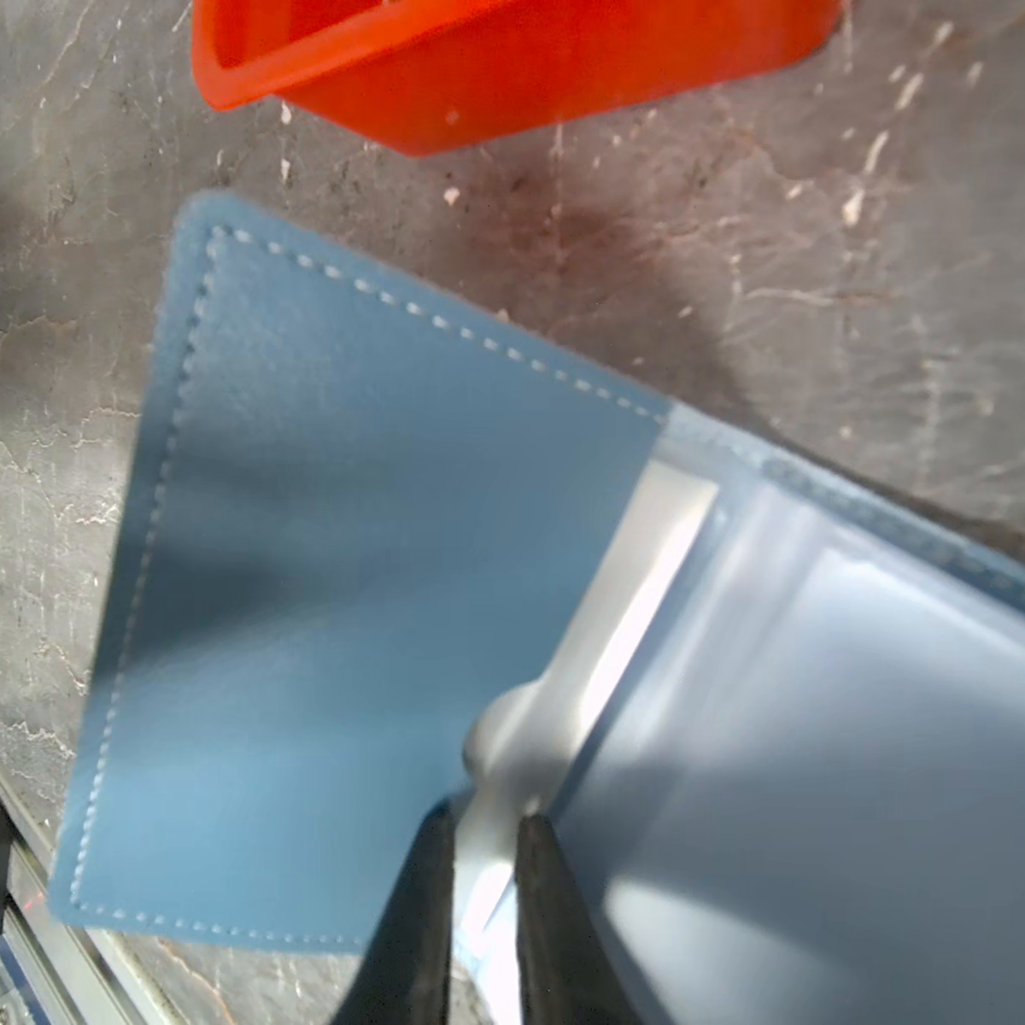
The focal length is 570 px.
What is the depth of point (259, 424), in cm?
6.4
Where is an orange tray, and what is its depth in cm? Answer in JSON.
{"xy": [319, 55], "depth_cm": 7.5}
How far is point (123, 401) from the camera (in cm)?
18.8
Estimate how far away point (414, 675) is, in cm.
8.2
